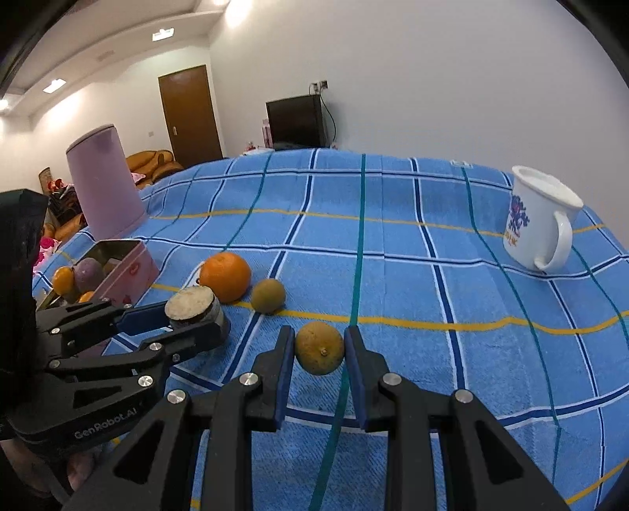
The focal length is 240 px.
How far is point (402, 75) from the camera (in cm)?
95.2
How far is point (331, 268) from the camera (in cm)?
22.4
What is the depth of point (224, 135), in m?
3.49
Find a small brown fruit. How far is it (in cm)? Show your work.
Position in the image: (319, 348)
Edges: (319, 321), (319, 375)
Size in the image = 375 − 321 = 54 px
Physical size ≈ 2.6 cm
Distance = focal length × physical size ÷ size in the image = 240 × 2.6 ÷ 54 = 11.6 cm
